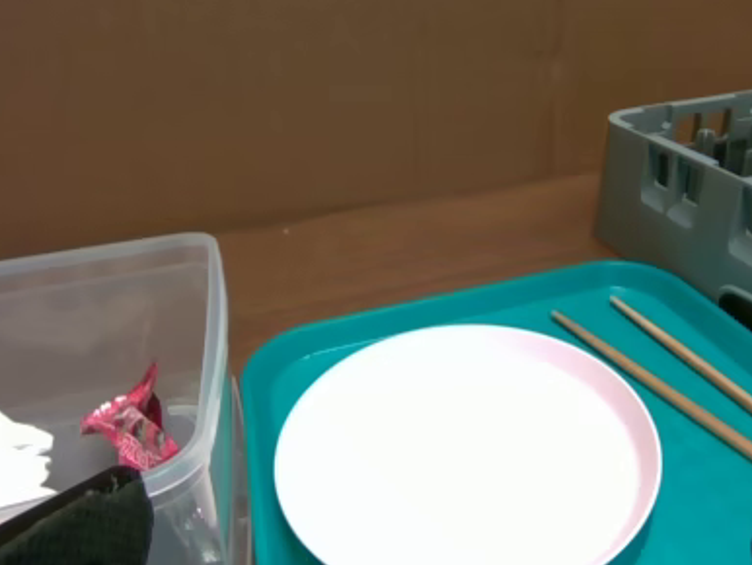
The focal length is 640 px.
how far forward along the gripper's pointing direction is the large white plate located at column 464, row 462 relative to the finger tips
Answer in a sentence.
In the gripper's forward direction, the gap from the tips to the large white plate located at column 464, row 462 measures 6.8 in.

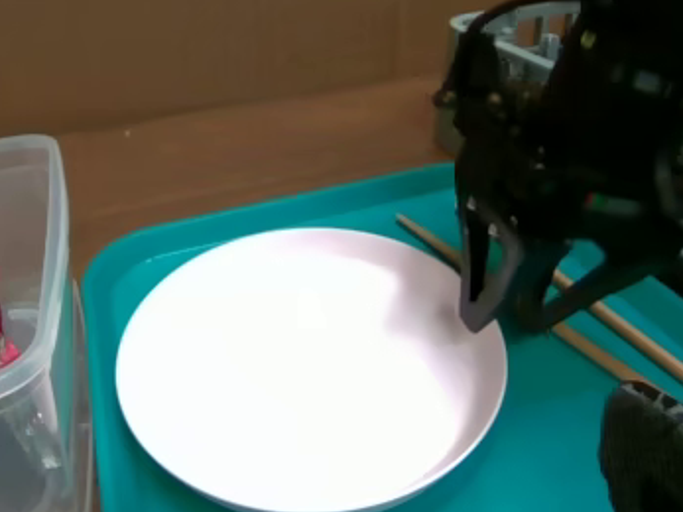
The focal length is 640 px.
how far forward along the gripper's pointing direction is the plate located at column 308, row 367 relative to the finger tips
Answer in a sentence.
In the gripper's forward direction, the gap from the tips to the plate located at column 308, row 367 measures 6.8 in.

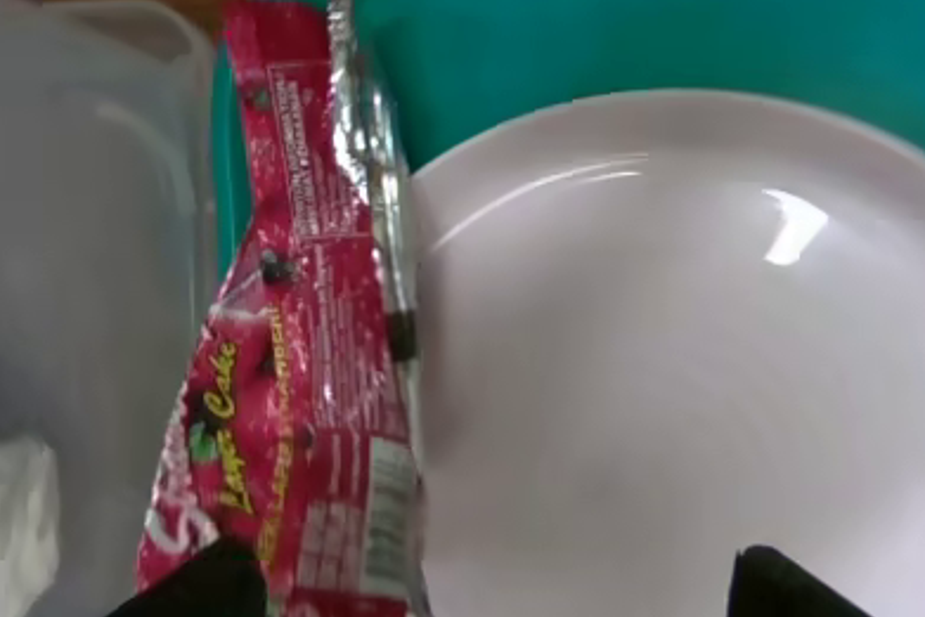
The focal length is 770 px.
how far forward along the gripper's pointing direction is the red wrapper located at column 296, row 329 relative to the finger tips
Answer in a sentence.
In the gripper's forward direction, the gap from the tips to the red wrapper located at column 296, row 329 measures 3.0 in.

